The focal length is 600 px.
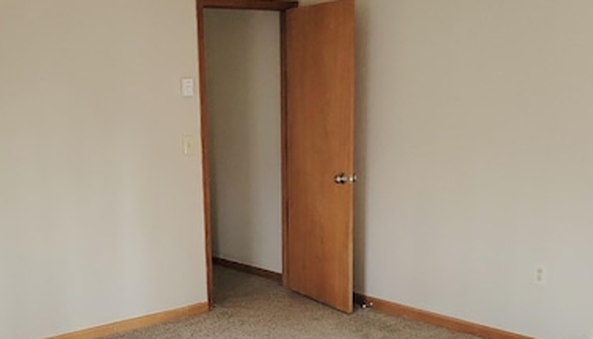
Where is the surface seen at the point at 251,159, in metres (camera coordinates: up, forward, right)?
(0.08, 4.77, -0.36)

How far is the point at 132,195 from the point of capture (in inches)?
145

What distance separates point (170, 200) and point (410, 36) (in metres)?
1.84

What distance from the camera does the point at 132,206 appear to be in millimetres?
3685

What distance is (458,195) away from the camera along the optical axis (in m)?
3.66

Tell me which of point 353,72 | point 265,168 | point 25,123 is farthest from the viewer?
point 265,168

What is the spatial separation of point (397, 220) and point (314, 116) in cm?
88

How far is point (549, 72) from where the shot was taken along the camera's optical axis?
3241 millimetres

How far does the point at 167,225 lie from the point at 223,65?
1575 mm

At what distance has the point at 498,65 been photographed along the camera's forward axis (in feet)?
11.2

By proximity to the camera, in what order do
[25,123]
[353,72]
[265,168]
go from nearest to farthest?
[25,123]
[353,72]
[265,168]

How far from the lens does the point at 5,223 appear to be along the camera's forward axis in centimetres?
322

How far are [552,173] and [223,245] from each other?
2786 mm

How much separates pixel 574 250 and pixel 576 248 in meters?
0.01

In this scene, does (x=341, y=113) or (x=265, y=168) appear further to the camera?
(x=265, y=168)

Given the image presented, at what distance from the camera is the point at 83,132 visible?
3.43 metres

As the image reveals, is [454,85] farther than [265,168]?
No

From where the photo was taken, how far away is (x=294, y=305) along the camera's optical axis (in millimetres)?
4197

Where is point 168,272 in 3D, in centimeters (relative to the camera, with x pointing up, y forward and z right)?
(-68, 390, -85)

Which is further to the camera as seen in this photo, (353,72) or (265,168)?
(265,168)

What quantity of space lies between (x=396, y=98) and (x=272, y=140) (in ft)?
3.67

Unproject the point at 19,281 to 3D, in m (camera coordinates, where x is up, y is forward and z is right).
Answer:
(-0.64, 3.30, -1.58)

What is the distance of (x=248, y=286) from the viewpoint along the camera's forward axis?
4602mm
